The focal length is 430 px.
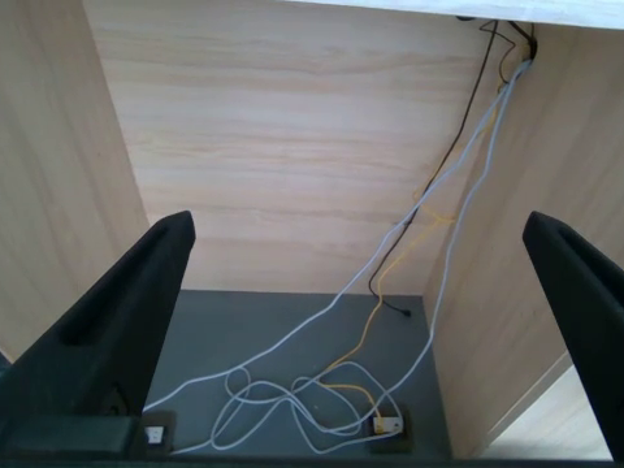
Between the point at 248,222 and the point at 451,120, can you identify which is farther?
the point at 248,222

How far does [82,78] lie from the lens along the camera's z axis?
0.74m

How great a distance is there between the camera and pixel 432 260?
1.17 m

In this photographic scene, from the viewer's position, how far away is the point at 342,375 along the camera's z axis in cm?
111.8

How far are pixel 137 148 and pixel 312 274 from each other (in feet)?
1.83

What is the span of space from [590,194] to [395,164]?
0.43 meters

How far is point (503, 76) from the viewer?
2.584 feet

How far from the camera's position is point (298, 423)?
1043 millimetres

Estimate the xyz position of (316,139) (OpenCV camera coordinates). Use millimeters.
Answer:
(12, -194, 919)

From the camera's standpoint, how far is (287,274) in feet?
4.01

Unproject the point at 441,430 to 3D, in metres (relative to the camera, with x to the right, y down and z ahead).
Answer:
(0.321, 0.490, 1.042)

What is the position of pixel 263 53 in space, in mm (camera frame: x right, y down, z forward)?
(-87, -324, 798)

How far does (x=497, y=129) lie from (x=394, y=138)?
20.4 cm

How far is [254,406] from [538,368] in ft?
2.21

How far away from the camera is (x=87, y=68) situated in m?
0.77

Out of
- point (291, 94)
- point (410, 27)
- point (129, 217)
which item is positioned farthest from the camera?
point (129, 217)

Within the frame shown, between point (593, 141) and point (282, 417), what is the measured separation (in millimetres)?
877

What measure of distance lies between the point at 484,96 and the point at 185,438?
1.00 meters

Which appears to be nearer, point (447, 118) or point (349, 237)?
point (447, 118)

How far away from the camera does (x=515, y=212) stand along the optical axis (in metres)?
0.78

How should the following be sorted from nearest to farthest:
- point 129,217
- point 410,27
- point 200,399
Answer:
point 410,27, point 129,217, point 200,399

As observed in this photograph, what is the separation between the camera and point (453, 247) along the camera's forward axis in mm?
1060

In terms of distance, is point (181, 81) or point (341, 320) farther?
point (341, 320)
